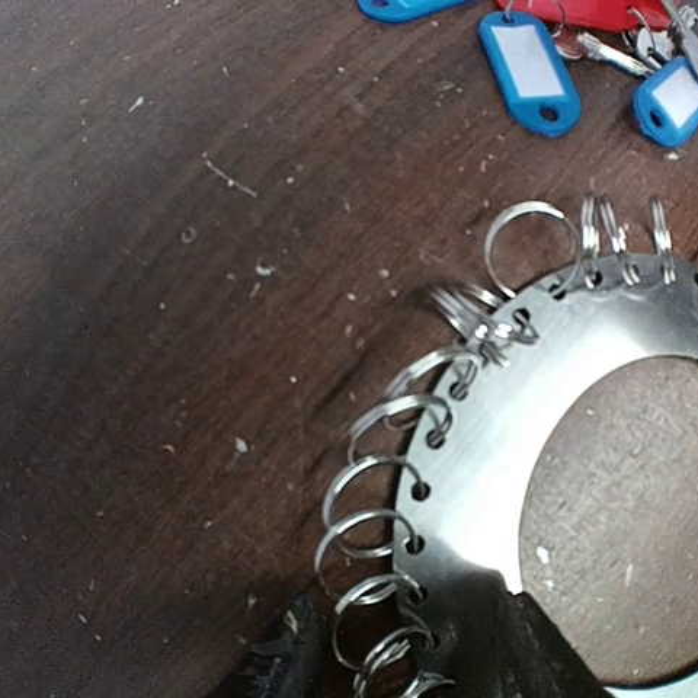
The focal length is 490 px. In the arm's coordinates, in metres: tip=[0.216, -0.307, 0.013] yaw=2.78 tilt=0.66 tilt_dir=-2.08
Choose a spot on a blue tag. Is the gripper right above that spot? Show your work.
Blue tag: at (534, 80)
Going straight down, the gripper lands at: (411, 609)
Error right in the picture ≈ 0.035 m
Error up in the picture ≈ 0.135 m
Picture right, in the arm's axes = (cos(yaw), sin(yaw)) = (cos(2.78), sin(2.78)) = (-0.935, 0.354)
Picture up, in the arm's axes = (-sin(yaw), cos(yaw)) = (-0.354, -0.935)
Move = error right × picture right + error up × picture up = 0.035 × (-0.935, 0.354) + 0.135 × (-0.354, -0.935) = (-0.081, -0.114) m
Target = tip + move = (0.216, -0.307) + (-0.081, -0.114) = (0.135, -0.421) m
Length of the move = √((-0.081)² + (-0.114)²) = 0.140 m
Lined up (within 0.02 m)? 0.140 ≥ 0.02, so no
